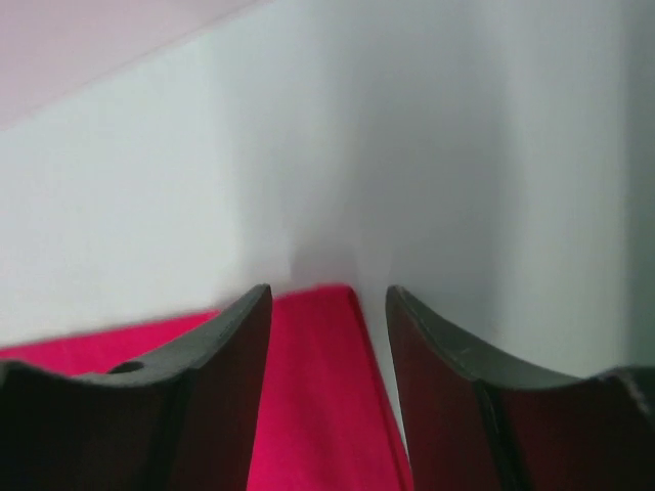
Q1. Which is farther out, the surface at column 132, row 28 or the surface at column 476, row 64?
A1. It's the surface at column 132, row 28.

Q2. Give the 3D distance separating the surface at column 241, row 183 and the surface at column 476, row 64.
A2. I'd say 10.8 cm.

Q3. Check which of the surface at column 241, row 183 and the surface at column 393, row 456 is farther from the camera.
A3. That would be the surface at column 241, row 183.

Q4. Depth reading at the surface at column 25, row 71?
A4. It's 19.7 cm away.

